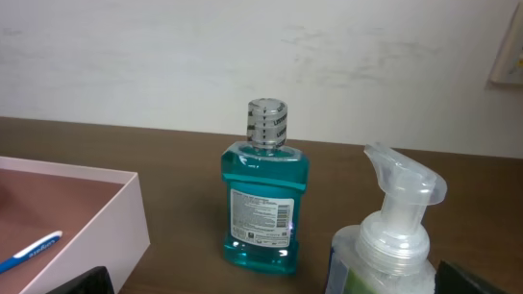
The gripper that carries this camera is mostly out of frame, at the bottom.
Align with the blue-and-white toothbrush: left or right?

left

how far ahead along the gripper direction is the blue-and-white toothbrush
Use inches.

7.6

